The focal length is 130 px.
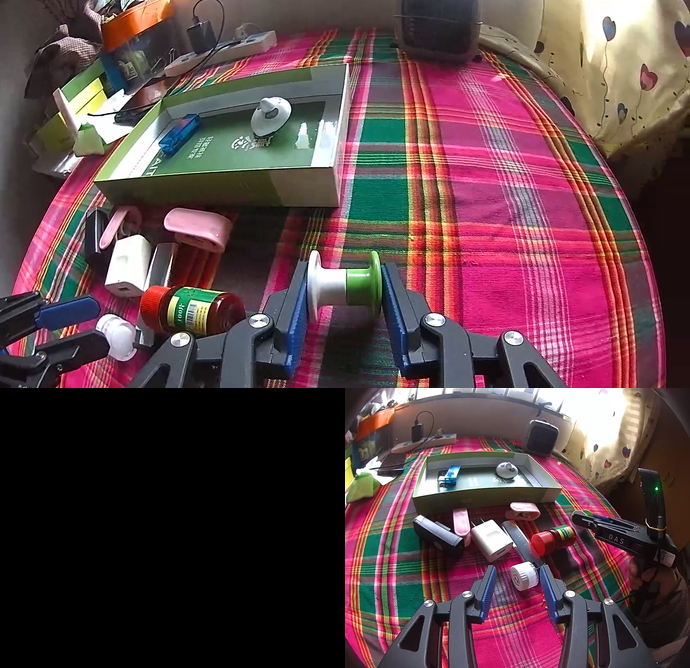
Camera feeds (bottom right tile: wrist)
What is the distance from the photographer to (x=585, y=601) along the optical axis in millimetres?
66

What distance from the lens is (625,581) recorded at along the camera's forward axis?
17.7cm

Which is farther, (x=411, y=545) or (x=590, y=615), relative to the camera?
(x=411, y=545)

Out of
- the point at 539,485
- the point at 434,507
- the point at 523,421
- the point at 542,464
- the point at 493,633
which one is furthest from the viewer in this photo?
the point at 523,421

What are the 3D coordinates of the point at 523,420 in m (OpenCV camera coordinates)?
(0.031, -0.528, 0.447)

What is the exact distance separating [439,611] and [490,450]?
1.351 feet

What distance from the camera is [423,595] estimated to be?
3.87 inches

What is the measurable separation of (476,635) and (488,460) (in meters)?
0.310

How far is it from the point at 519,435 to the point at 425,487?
1.762 feet

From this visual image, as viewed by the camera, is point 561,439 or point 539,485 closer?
point 539,485

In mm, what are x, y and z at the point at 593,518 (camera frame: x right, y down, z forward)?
(110, -23, 171)

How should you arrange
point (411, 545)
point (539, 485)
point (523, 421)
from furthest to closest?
point (523, 421) → point (539, 485) → point (411, 545)

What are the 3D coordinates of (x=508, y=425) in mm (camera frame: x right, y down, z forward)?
(-42, -497, 452)

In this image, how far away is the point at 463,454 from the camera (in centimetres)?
22.4

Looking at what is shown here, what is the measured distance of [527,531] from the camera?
0.186 metres

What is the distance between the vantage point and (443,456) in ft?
0.676

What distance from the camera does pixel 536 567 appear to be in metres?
0.143

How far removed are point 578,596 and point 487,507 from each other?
0.165m

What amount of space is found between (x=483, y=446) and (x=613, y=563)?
0.486m

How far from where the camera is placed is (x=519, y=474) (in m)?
0.275

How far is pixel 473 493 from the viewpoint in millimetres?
159

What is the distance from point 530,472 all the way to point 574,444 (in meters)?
0.487
